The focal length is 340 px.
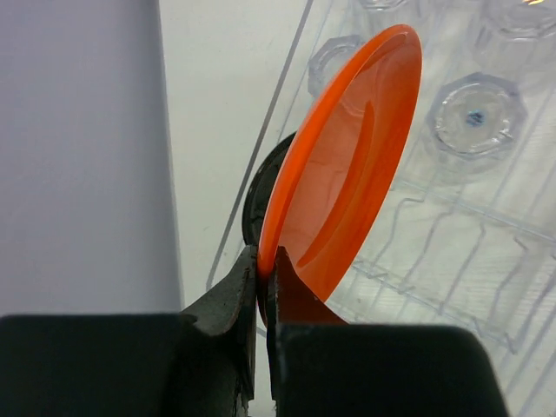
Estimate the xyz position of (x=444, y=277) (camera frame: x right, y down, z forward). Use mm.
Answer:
(176, 72, 368)

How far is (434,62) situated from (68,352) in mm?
418

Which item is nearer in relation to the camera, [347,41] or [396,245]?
[347,41]

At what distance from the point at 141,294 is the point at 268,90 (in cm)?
34.1

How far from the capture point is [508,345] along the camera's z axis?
34.6 cm

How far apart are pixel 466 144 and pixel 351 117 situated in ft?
0.445

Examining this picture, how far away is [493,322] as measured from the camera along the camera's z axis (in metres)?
0.351

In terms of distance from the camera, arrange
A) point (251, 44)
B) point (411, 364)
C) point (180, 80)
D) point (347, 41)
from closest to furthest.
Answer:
point (411, 364) < point (347, 41) < point (251, 44) < point (180, 80)

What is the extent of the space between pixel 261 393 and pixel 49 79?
18.11 inches

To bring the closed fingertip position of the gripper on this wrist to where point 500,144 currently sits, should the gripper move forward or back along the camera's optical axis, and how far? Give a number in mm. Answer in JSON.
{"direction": "forward", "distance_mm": 101}

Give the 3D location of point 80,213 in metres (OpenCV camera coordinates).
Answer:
(-0.250, 0.003, 0.414)

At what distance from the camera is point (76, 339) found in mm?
33

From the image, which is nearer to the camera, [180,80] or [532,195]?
[532,195]

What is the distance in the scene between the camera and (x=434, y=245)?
371 mm

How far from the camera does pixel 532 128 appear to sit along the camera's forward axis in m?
0.330

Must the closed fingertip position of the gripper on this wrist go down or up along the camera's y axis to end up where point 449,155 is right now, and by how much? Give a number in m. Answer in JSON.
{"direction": "up", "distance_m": 0.068}

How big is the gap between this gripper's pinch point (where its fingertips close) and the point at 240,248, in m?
0.329

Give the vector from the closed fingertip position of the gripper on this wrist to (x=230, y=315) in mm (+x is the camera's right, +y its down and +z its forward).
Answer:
(-4, -1, -73)

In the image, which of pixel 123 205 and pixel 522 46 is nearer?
pixel 522 46

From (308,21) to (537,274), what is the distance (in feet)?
1.251

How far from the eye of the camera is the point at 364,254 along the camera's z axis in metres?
0.402

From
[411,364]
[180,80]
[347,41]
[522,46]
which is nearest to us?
[411,364]

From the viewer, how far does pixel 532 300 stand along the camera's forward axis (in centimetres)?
33.6

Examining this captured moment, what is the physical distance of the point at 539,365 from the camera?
336 mm

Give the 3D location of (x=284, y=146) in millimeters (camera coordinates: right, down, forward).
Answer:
(1, -58, 306)

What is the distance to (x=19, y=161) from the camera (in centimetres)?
35.4

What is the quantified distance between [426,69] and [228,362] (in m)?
0.399
